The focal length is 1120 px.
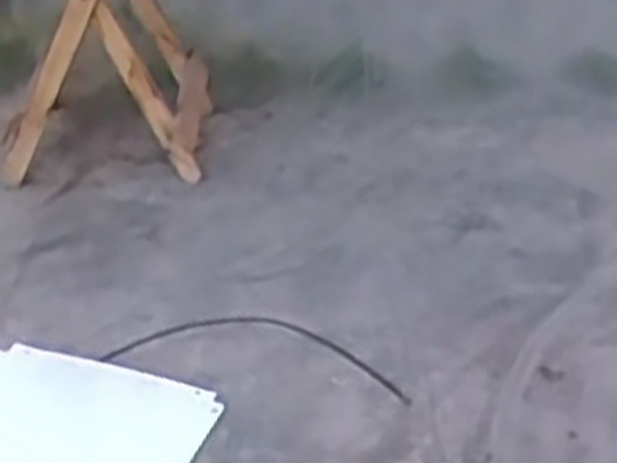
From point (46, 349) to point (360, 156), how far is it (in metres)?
0.647

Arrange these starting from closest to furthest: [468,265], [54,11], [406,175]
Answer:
[468,265]
[406,175]
[54,11]

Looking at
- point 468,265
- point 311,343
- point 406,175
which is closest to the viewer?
point 311,343

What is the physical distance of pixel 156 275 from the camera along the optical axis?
4.632 feet

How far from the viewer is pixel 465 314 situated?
1.357 meters

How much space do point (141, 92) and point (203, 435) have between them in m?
0.586

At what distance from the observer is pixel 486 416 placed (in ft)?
3.883

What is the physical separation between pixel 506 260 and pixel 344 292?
0.237 meters

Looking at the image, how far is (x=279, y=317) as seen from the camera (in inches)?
52.88

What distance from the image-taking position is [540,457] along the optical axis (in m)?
1.140

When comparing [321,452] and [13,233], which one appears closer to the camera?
[321,452]

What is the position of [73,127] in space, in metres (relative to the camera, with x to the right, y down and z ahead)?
(-0.371, -0.164, 1.745)

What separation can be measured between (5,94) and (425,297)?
0.954 m

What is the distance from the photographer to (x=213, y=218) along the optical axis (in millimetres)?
1576

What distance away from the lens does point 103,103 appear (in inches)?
69.96

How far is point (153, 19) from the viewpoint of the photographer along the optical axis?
1747 mm

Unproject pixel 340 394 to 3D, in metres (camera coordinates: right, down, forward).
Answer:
(0.034, 0.176, 1.223)

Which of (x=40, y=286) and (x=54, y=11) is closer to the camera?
(x=40, y=286)

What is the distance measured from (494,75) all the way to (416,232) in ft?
1.850

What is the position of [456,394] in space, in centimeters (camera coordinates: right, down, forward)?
(15.6, 17.2, 120.8)

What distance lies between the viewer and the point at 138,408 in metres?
1.204

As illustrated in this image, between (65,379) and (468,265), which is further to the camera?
(468,265)

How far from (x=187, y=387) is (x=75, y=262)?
31.0cm
